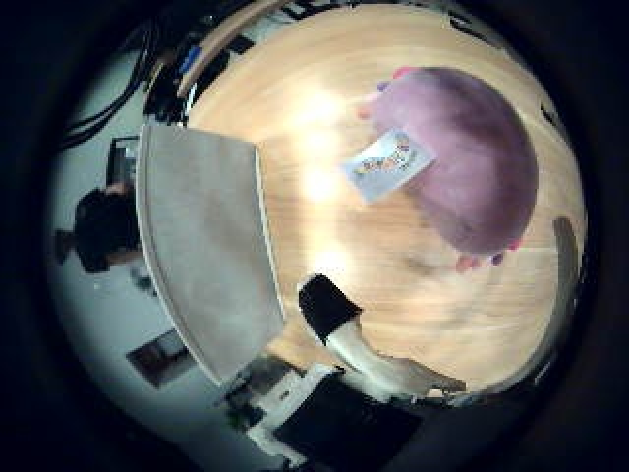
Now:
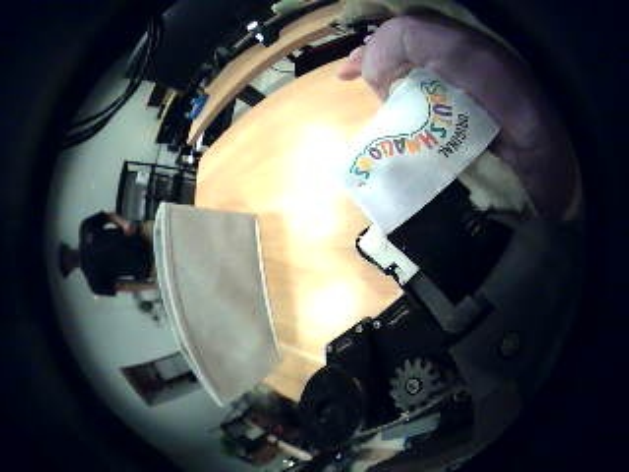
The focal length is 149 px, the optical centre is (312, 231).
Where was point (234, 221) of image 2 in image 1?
[230, 146]
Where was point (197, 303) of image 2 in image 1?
[178, 244]
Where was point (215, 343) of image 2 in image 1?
[203, 299]
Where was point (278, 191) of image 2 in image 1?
[284, 113]
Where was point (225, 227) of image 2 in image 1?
[217, 150]
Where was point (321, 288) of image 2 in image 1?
[339, 221]
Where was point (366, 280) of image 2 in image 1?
[399, 207]
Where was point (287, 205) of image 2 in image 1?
[296, 125]
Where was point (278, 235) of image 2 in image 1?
[283, 161]
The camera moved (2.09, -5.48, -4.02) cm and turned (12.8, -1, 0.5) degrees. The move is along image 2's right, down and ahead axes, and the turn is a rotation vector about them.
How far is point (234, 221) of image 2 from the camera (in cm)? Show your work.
Match in image 1: (230, 146)
Lens distortion: too large to triangulate
Depth ≈ 22.4 cm
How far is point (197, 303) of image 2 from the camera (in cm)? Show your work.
Match in image 1: (178, 244)
Lens distortion: too large to triangulate
Depth ≈ 15.0 cm
